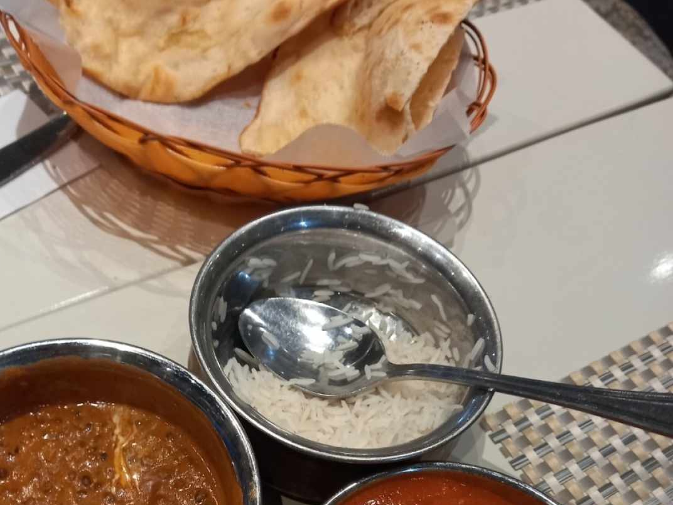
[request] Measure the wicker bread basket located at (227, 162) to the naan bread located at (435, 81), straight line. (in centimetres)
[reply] The distance separating the wicker bread basket located at (227, 162) and the naan bread located at (435, 81) is roughly 10.8 centimetres.
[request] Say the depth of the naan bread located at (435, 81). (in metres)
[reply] The distance from the camera to the naan bread located at (435, 81) is 0.494 metres.
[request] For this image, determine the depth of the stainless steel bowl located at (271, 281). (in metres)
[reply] From the viewpoint of this photo, the stainless steel bowl located at (271, 281) is 0.490 metres away.
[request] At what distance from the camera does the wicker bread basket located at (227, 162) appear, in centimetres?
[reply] The range from the camera to the wicker bread basket located at (227, 162) is 46.6 centimetres.
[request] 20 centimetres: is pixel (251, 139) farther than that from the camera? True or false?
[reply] True.
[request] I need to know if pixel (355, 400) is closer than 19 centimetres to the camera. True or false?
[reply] False.
